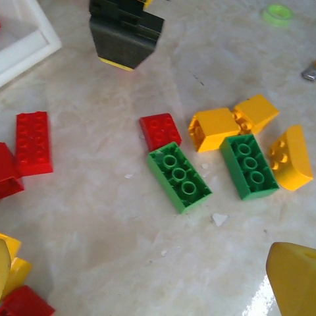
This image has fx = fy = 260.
Measure the gap from the fingertips to the legos located at (178, 176).
(1) 16.4 centimeters
(2) 28.8 centimeters
=> (1) 16.4 centimeters
